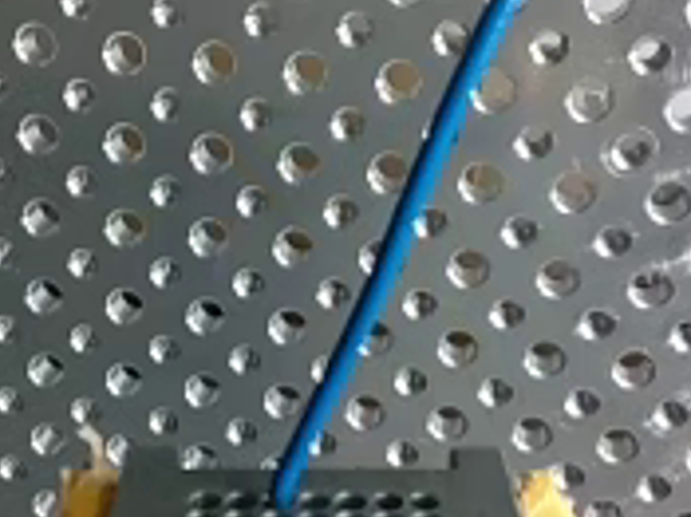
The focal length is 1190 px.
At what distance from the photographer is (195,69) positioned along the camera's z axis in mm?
261

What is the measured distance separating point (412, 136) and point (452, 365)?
5.6 centimetres

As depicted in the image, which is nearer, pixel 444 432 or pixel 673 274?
pixel 673 274

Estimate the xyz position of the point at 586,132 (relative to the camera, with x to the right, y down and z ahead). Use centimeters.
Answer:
(5.1, -2.7, 25.7)

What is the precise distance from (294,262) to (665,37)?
0.306ft

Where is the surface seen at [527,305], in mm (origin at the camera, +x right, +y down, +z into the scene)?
(41, 11, 272)

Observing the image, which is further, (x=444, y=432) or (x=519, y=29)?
(x=444, y=432)

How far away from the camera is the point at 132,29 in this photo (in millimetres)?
260

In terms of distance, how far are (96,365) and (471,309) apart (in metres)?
0.09

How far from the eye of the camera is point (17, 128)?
0.887ft

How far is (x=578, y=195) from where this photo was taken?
0.26 m

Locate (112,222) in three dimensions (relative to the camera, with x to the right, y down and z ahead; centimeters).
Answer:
(-5.5, -0.8, 27.9)

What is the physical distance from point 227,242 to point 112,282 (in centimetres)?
3.0

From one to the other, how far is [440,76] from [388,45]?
13 millimetres

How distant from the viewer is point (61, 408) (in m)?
0.30

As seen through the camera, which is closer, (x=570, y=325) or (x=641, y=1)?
(x=641, y=1)

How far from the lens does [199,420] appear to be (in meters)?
0.29

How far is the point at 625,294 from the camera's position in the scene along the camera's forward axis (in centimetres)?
26.9

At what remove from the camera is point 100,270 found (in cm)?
28.1

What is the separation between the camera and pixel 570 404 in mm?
282

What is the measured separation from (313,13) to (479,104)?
4.0 centimetres
